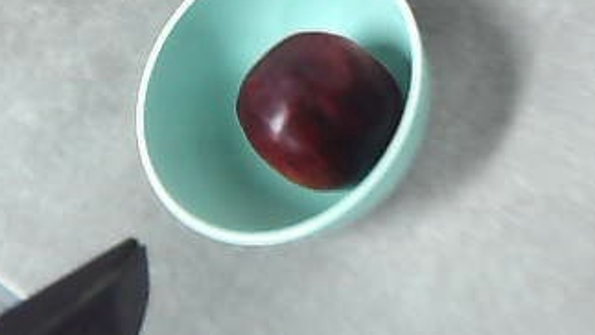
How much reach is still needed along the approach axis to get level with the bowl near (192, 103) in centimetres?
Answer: 21.4
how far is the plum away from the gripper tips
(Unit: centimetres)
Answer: 18.4
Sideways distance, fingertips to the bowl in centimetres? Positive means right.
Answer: -8.8
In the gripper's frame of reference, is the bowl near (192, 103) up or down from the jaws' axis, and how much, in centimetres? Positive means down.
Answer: 6.9
